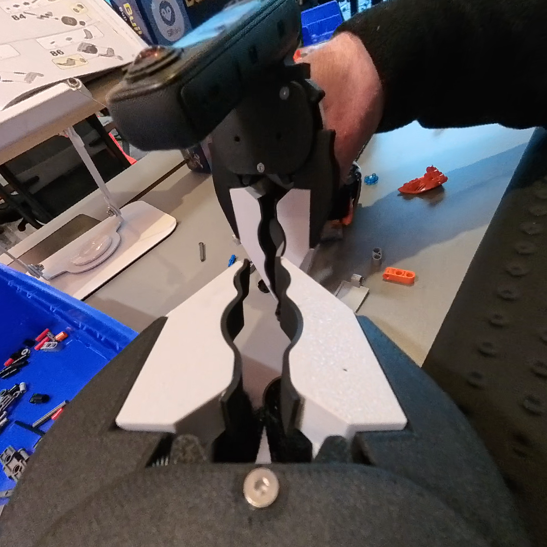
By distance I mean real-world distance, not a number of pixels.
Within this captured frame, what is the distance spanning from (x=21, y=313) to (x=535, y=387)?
43.5 cm

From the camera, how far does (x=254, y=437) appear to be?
0.180 m

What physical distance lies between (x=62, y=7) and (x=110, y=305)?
0.345 meters

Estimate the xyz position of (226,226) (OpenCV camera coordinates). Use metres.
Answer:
(-0.062, -0.059, 0.368)

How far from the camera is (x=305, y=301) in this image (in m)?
0.102

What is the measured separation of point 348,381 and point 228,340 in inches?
1.42

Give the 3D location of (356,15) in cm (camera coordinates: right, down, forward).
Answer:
(5.3, -16.6, 19.7)

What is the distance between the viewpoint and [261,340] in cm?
23.3

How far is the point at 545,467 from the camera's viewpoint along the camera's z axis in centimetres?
12.4

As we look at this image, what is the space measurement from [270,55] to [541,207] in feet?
0.744

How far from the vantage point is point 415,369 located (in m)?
0.076

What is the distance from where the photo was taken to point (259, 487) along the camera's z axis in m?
0.049

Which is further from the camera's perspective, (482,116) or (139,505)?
(482,116)

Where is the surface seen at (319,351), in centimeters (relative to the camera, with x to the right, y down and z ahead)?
(1.3, 2.3, 8.0)

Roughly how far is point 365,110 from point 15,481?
360 mm

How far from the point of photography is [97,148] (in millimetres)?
1347

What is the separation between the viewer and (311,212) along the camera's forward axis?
0.620 ft

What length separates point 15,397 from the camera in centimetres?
25.1

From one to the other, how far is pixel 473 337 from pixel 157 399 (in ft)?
0.596
